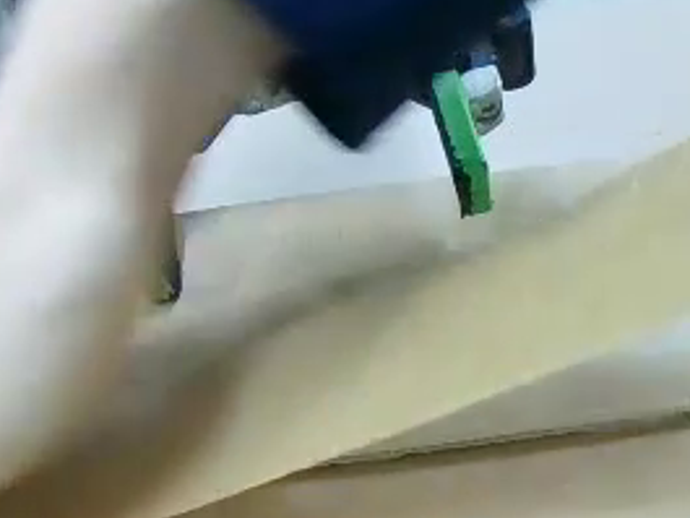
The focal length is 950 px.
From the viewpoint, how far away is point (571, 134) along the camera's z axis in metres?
0.531

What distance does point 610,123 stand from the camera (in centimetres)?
53.7

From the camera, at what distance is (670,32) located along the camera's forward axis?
2.142ft

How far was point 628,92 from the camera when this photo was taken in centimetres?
57.2
